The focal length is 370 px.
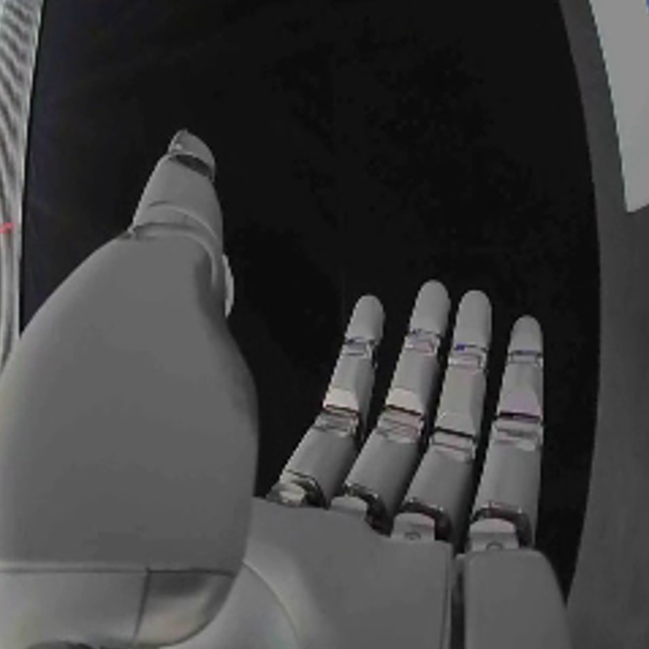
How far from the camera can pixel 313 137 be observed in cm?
65.3

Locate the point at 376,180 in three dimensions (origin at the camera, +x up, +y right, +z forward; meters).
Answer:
(0.196, 0.092, 0.614)

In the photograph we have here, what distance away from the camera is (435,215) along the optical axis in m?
0.581

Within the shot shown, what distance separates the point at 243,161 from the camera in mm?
712

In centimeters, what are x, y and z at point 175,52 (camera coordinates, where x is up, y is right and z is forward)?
(55.4, -36.1, 77.5)

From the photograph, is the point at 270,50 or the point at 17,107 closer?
the point at 270,50

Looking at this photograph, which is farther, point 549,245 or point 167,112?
point 167,112

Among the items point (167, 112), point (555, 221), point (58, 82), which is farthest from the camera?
point (58, 82)

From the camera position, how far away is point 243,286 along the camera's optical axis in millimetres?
716

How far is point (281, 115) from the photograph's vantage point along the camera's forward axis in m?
0.677

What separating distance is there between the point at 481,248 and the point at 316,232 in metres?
0.286

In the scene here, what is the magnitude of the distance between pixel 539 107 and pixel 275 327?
0.555m

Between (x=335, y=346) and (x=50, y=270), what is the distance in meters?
1.006

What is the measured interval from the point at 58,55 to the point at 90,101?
381 millimetres

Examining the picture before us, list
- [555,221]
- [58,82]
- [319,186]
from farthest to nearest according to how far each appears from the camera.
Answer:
[58,82] > [319,186] > [555,221]

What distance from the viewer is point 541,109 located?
0.506 m

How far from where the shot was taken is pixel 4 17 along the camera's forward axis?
35.88 inches

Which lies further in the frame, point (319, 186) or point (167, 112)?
point (167, 112)

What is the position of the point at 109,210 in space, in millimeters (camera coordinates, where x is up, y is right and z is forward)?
(250, -583, 873)

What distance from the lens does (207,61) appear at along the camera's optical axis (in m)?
0.739

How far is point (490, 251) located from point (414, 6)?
1.231ft

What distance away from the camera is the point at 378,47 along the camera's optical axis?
598mm

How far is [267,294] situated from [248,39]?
45.6 centimetres
